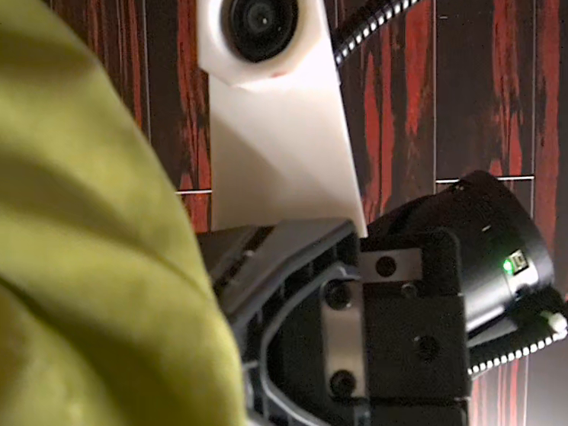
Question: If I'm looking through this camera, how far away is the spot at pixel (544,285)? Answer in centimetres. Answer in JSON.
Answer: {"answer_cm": 21.7}

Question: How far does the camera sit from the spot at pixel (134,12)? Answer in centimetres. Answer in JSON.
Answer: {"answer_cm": 62.6}

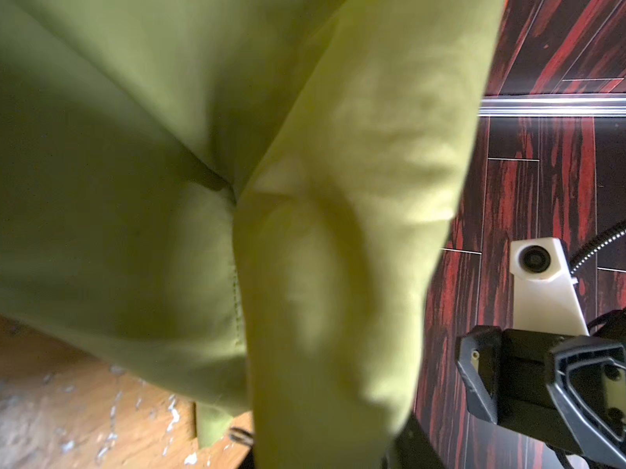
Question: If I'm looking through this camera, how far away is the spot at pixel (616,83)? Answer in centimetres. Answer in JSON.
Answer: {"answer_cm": 49.9}

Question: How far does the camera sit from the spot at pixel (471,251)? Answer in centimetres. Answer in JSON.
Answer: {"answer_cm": 58.8}

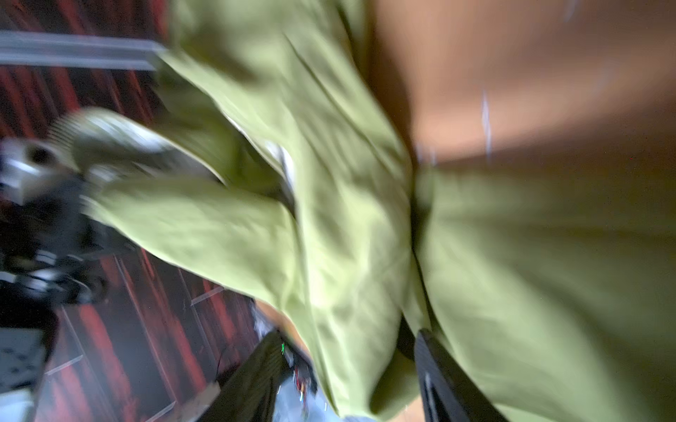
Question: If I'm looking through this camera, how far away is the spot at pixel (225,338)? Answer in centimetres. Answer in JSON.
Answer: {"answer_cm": 74.3}

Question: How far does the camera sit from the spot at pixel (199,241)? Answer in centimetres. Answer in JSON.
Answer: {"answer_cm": 22.3}

